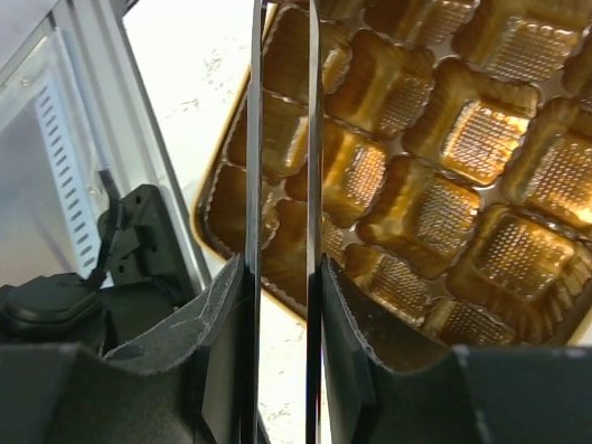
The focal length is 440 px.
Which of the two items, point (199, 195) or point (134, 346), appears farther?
point (199, 195)

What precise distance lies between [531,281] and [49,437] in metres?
0.210

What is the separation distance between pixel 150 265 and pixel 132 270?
16mm

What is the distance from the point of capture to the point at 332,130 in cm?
22.8

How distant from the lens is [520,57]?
192 mm

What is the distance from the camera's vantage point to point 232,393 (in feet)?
0.345

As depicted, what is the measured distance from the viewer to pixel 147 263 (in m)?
0.326

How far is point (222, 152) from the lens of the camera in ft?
0.764

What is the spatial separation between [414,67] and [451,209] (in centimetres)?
7.0

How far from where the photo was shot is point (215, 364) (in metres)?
0.081

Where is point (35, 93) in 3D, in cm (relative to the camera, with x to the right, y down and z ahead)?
(-25.5, -12.6, 41.5)

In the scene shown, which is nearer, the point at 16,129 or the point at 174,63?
the point at 174,63

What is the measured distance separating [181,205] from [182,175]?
2.2 cm

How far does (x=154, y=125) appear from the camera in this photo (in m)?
0.335

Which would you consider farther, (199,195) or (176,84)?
(176,84)

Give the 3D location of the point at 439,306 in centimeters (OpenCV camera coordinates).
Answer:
(6.4, 3.8, 19.9)

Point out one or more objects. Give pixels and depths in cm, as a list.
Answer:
- gold box (492, 138): 20.4 cm

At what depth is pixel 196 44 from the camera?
0.314 m
